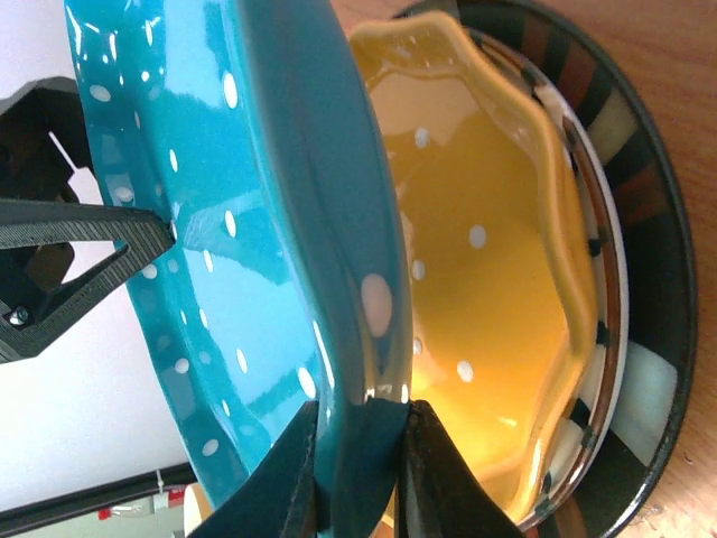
what depth is pixel [21, 207] at Answer: 0.148 meters
Looking at this photo, what's the depth of pixel [291, 159]? Answer: 0.063 meters
how far away is pixel [410, 225] from the camera in this shot Answer: 0.170 meters
Which is further into the scene, pixel [485, 202] or pixel [38, 141]? Answer: Pixel [38, 141]
